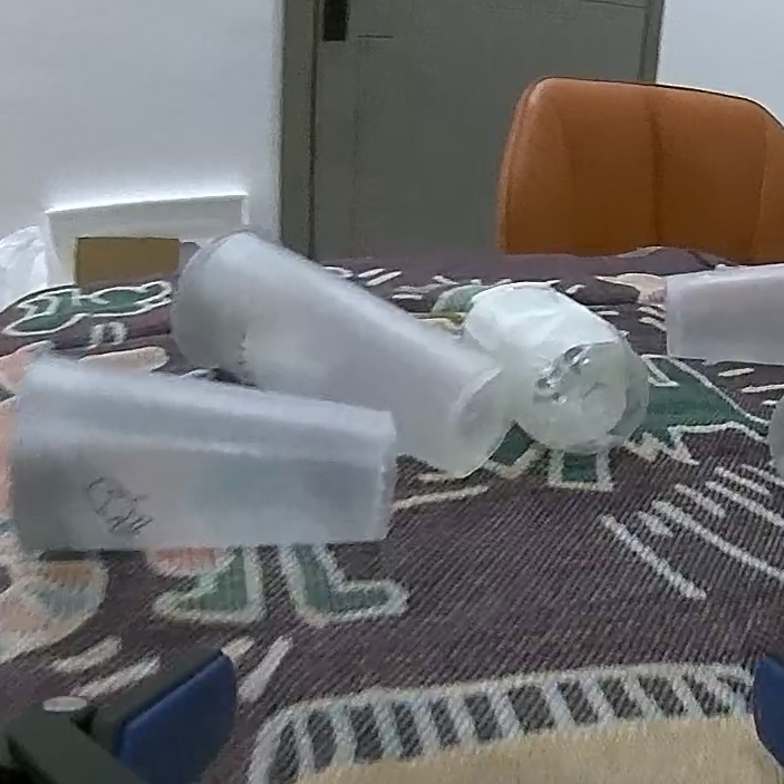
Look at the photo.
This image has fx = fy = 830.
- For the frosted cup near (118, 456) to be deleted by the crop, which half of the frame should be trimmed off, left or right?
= left
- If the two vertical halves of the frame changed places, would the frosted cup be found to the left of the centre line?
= no
